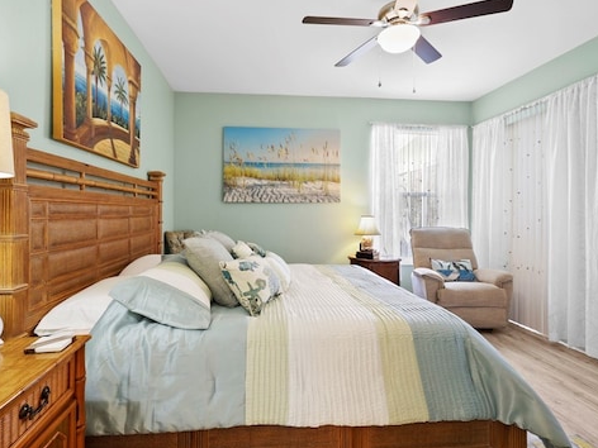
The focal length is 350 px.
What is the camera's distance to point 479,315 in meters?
3.53

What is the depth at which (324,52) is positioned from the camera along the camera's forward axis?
10.4ft

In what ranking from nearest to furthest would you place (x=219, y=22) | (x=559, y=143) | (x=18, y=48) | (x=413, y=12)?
1. (x=18, y=48)
2. (x=413, y=12)
3. (x=219, y=22)
4. (x=559, y=143)

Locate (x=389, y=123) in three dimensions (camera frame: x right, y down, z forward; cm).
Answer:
(117, -131, 451)

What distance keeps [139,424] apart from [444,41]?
3.42 m

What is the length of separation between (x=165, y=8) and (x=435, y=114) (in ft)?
11.5

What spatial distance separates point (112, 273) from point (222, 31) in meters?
2.06

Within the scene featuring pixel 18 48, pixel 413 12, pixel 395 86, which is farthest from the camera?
pixel 395 86

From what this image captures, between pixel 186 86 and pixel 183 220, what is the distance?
159 centimetres

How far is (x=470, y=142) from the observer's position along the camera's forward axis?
184 inches

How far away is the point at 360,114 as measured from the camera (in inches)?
176

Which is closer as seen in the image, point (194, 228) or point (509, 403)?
point (509, 403)

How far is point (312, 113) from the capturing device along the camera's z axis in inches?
172

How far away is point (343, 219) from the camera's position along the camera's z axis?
14.7 feet

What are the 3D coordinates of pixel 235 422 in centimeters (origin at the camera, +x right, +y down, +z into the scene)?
(-26, 81, 144)

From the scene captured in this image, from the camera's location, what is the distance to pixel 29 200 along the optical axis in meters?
1.38

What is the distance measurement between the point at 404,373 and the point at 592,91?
304cm

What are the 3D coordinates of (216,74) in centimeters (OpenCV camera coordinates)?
(-89, -160, 362)

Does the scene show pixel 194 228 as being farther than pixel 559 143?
Yes

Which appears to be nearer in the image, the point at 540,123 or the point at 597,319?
the point at 597,319

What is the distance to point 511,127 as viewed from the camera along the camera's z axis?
4.00 meters

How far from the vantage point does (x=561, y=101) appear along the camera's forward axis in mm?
3259

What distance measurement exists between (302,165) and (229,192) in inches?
37.9
